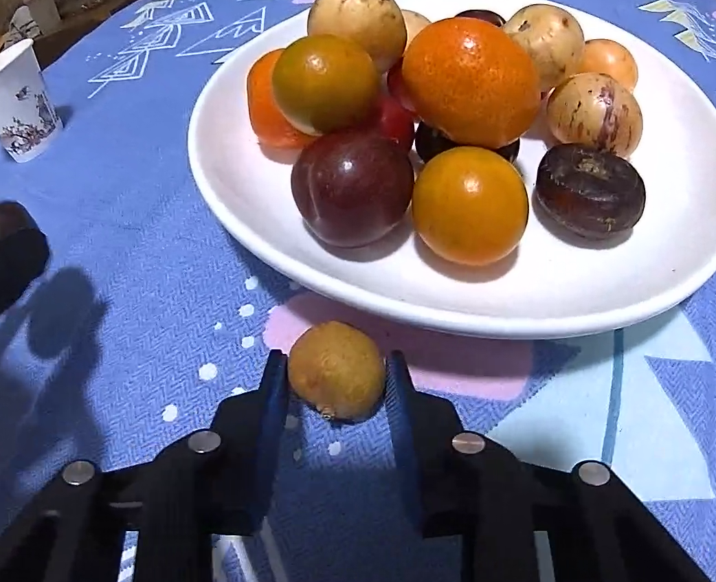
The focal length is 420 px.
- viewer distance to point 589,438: 4 inches
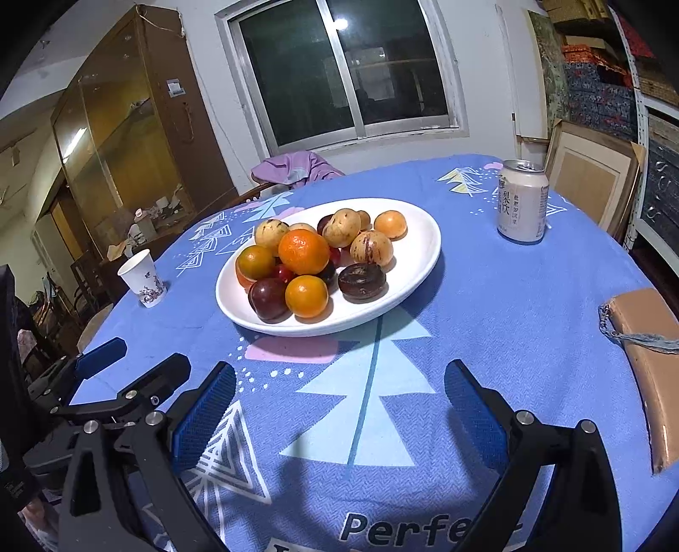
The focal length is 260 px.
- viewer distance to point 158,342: 11 inches
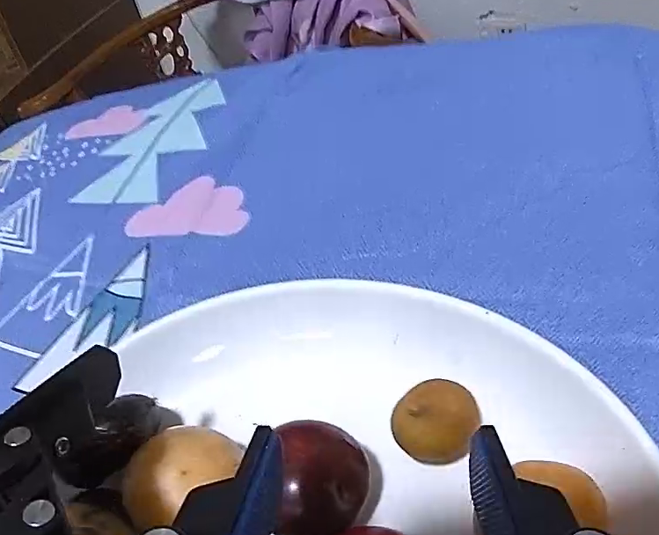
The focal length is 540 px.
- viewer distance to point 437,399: 7 inches
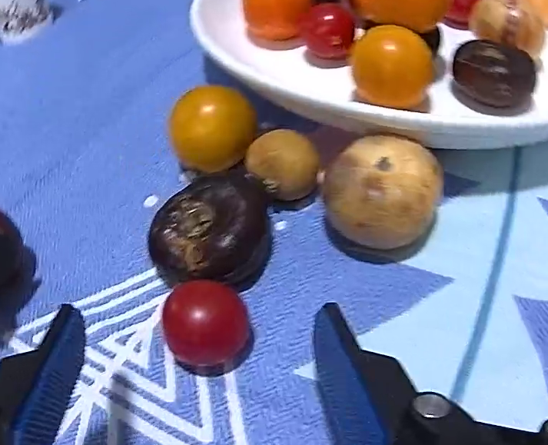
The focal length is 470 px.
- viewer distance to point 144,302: 7 inches
